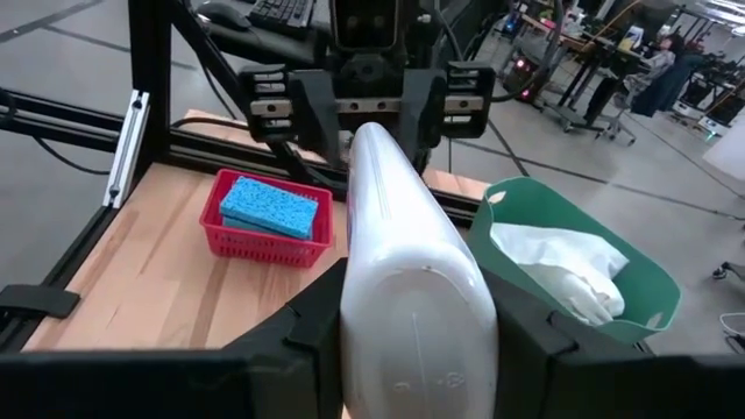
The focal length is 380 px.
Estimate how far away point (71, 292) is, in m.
0.36
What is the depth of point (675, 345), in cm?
203.5
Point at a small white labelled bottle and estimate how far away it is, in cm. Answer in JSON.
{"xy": [420, 342], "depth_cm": 7.4}
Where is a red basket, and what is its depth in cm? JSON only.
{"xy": [234, 242], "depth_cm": 44.5}
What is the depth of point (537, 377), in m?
0.06
